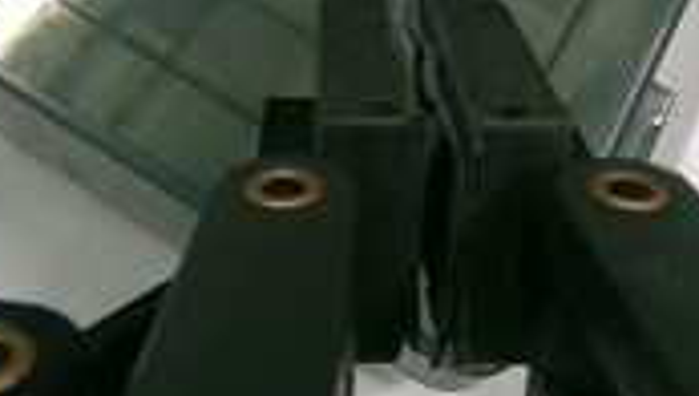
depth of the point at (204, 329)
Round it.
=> Judging by eye, the point at (204, 329) is 6 centimetres from the camera.
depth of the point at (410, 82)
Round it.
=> Judging by eye, the point at (410, 82) is 9 centimetres from the camera.
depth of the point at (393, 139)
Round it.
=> Judging by eye, the point at (393, 139) is 8 centimetres from the camera.
